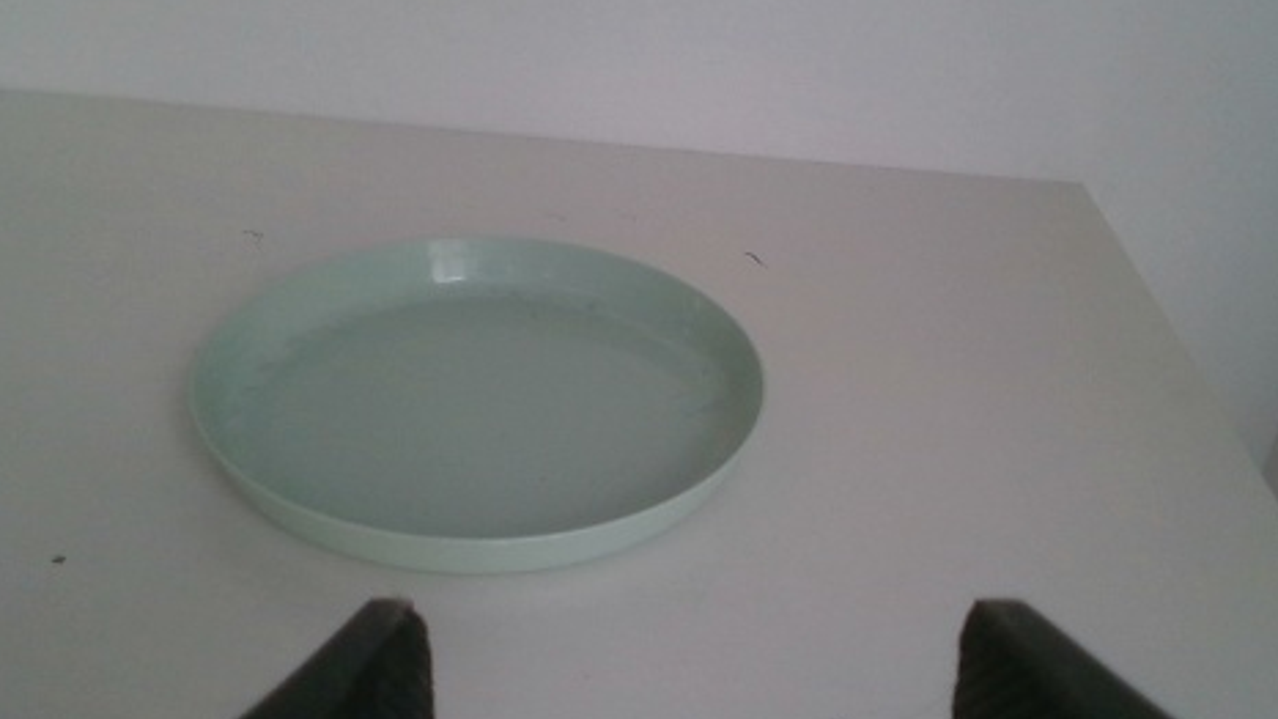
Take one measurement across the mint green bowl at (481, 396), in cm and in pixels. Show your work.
Real size ≈ 18.0 cm
Edges: (193, 406), (758, 406)
Size in pixels = 758 - 193 = 565 px
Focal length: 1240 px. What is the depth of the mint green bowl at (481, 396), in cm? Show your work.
Distance = focal length · real size / size in pixels = 1240 · 18.0 / 565 = 39.5 cm
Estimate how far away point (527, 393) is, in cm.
42.3
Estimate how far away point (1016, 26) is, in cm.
58.6
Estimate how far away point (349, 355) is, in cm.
43.8
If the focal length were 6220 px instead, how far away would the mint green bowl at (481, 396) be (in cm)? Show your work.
Distance = focal length · real size / size in pixels = 6220 · 18.0 / 565 = 198.2 cm
